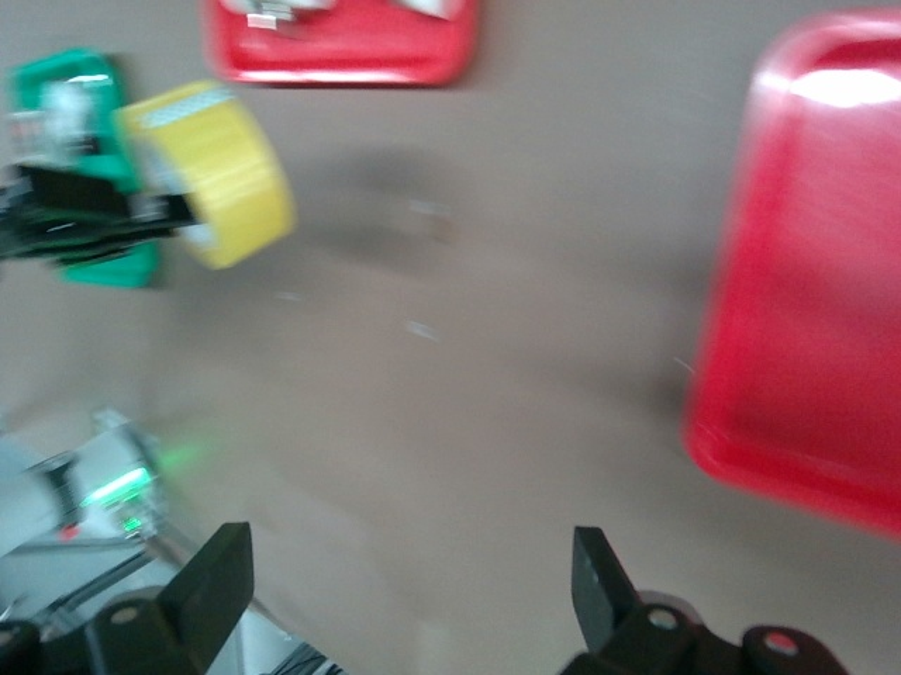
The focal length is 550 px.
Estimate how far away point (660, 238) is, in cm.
44.1
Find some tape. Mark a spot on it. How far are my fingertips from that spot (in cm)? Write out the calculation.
Where the fingertips would meet: at (418, 538), depth ≈ 16.4 cm
Tape: at (202, 146), depth ≈ 35.5 cm
Forward = object depth - fingertip depth = 35.5 - 16.4 = 19.1 cm
Right of the fingertips ≈ -15.4 cm
Down from the fingertips ≈ -18.6 cm
Total distance = sqrt(forward^2 + right^2 + down^2) = sqrt(19.1^2 + (-15.4)^2 + (-18.6)^2) = 30.8 cm
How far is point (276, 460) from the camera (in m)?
0.81
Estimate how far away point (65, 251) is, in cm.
38.1
